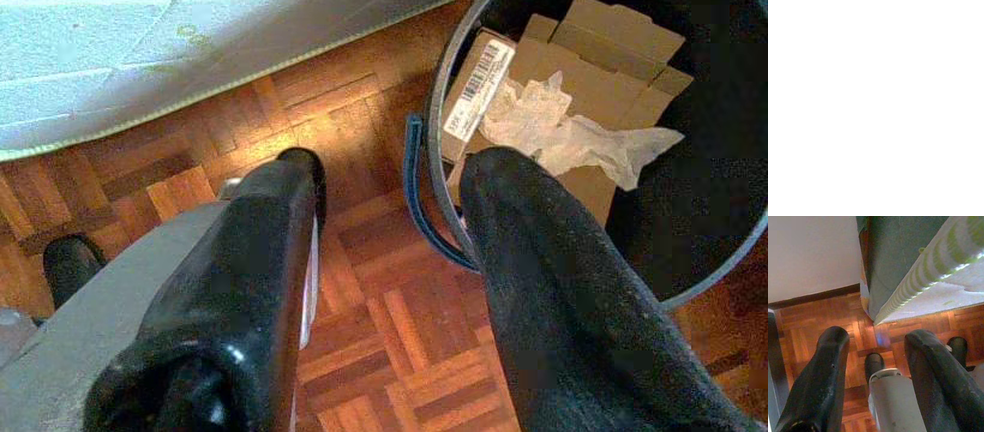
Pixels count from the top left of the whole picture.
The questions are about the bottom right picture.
For the dark baseboard at column 814, row 296 versus the spot at pixel column 981, row 405, closer to the camera is the spot at pixel column 981, row 405.
For the spot at pixel column 936, row 277 versus the spot at pixel column 782, row 235, closer to the camera is the spot at pixel column 936, row 277.
For the spot at pixel column 867, row 353 versus the spot at pixel column 935, row 394, closer to the camera is the spot at pixel column 935, row 394.
For the spot at pixel column 845, row 309 versus the spot at pixel column 822, row 353, closer to the camera is the spot at pixel column 822, row 353.
Measured point to point, the dark baseboard at column 814, row 296 and the spot at pixel column 845, row 309 are 11.9 cm apart.
The distance from the spot at pixel column 822, row 353 to the spot at pixel column 867, row 353 is 60.1 cm.
